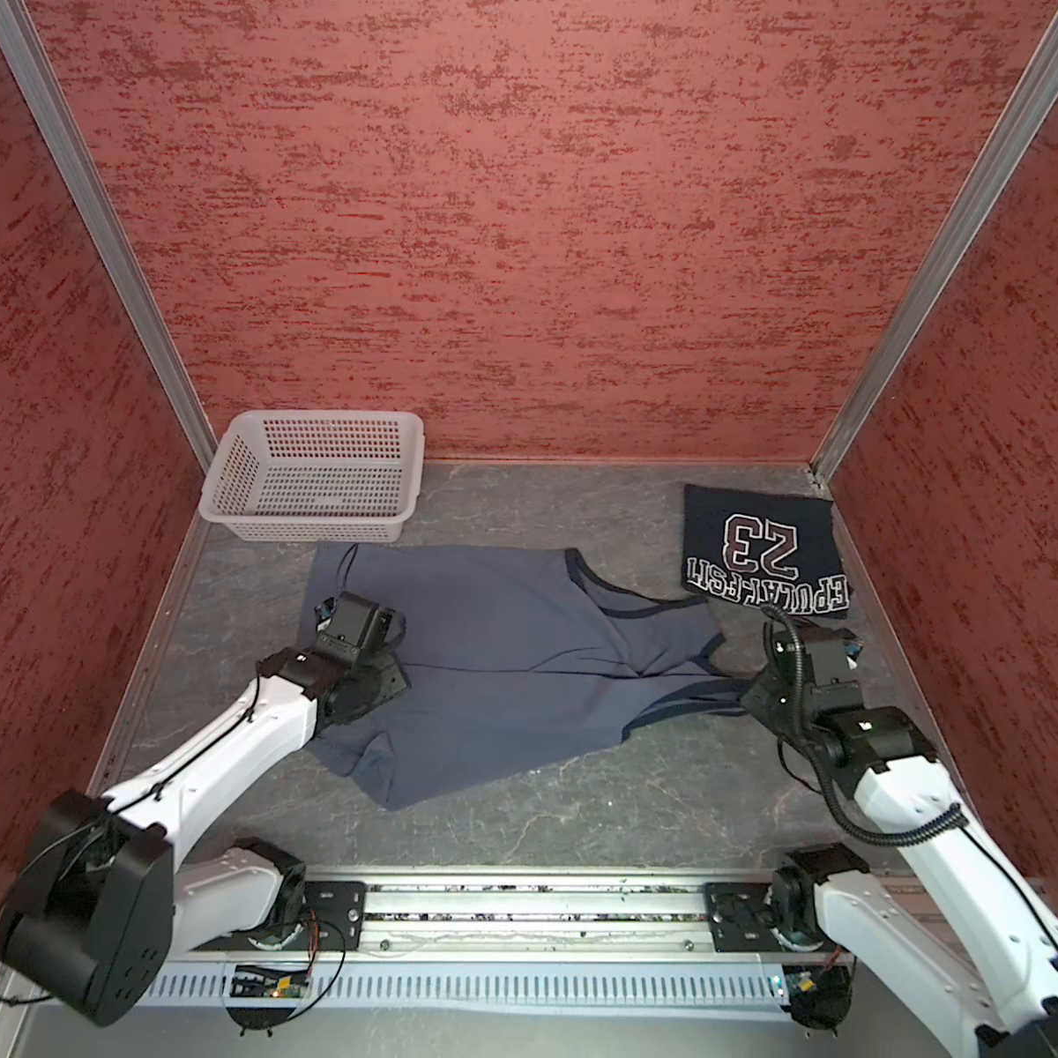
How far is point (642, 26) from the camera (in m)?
0.732
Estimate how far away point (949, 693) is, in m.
0.939
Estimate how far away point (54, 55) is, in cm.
76.2
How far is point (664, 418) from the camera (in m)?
1.188
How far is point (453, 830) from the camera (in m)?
0.820
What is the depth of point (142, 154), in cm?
84.6
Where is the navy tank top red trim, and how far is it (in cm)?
(781, 553), 108.3 cm
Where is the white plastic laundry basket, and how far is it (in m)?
(333, 478), 1.205 m
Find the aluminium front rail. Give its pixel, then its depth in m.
(409, 916), 0.765 m
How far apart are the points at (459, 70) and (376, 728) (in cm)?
84.5
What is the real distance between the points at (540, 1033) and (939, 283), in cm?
114.2
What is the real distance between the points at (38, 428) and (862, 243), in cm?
115.5
